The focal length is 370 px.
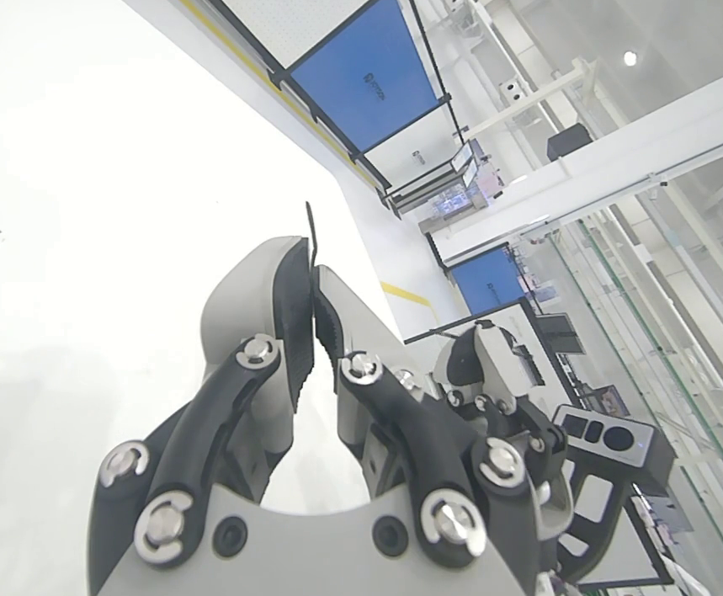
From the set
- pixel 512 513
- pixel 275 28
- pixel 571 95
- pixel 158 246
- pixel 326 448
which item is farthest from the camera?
pixel 571 95

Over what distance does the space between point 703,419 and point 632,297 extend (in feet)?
3.92

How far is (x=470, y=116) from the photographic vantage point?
393.8 centimetres

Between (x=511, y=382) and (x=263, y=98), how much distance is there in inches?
76.29

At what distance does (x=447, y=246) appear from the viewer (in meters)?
3.46

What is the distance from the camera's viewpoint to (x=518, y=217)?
123.84 inches

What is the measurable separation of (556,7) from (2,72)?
16.911 ft

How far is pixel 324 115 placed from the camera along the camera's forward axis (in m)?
2.12

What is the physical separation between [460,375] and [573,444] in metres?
0.10

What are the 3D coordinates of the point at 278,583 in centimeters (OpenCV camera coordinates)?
(-1.3, 4.0, 5.8)

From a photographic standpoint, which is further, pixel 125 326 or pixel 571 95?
pixel 571 95

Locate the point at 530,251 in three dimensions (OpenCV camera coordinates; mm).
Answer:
(1640, -524, 4015)

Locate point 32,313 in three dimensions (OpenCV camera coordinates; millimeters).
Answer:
(-165, 7, 166)

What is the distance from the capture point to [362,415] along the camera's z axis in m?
0.09

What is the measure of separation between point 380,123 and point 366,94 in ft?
0.90

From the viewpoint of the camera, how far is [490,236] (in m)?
3.26

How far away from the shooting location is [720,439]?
4169 millimetres

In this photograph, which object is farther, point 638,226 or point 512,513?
point 638,226

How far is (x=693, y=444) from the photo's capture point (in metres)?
4.22

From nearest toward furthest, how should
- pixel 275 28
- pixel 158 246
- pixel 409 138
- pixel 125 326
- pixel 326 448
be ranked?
pixel 125 326 < pixel 158 246 < pixel 326 448 < pixel 275 28 < pixel 409 138

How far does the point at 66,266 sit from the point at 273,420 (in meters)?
0.18

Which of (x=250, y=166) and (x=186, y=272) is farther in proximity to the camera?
(x=250, y=166)

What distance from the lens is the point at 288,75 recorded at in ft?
5.86
